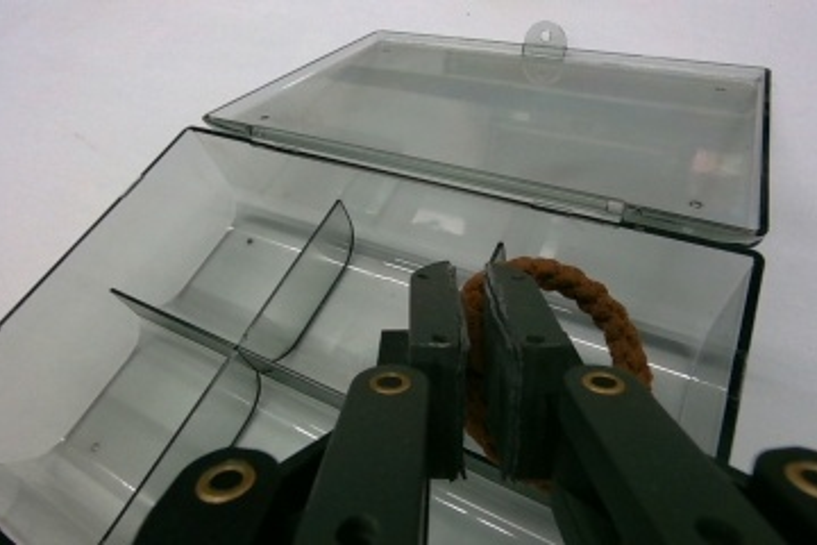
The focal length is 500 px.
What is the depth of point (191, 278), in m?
0.194
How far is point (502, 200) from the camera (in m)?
0.132
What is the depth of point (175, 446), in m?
0.133
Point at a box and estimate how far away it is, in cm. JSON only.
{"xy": [243, 362], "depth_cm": 14.8}
